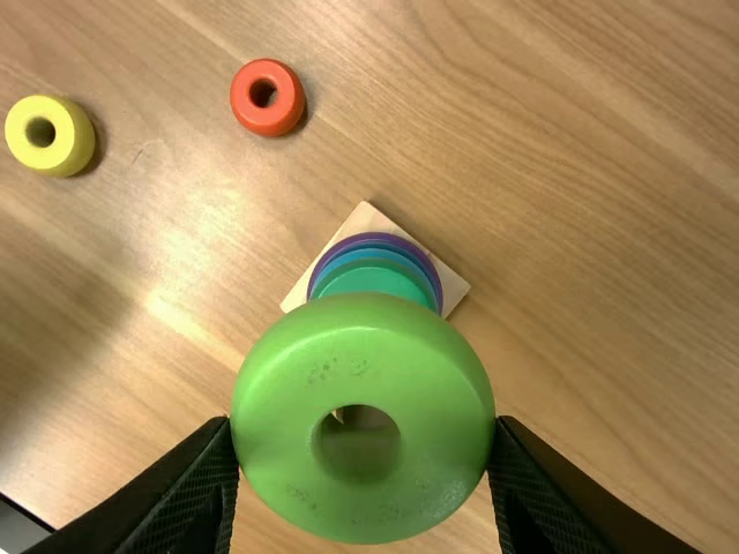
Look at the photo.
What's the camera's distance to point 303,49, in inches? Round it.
I'd say 11 in.
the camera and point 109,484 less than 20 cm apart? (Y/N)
N.
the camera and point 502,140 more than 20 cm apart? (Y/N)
Y.
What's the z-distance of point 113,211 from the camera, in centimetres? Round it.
About 29 cm from the camera.
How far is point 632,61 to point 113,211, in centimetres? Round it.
~34 cm
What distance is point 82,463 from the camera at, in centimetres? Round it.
About 31 cm from the camera.
